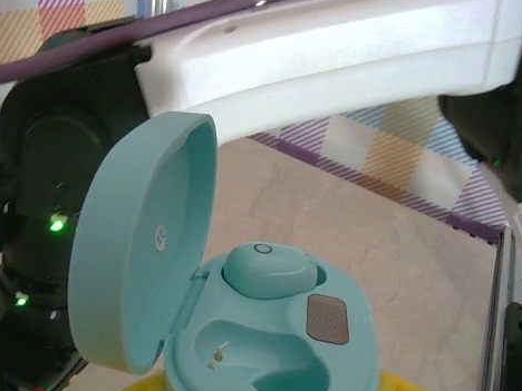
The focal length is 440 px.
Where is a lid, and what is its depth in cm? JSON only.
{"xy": [125, 320], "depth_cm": 6.5}
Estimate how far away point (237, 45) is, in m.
0.19
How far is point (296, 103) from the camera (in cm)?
20.8
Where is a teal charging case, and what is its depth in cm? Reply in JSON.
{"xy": [273, 378], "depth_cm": 8.1}
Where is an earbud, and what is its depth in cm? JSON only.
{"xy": [259, 270], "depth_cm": 9.4}
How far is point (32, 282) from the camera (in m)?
0.24
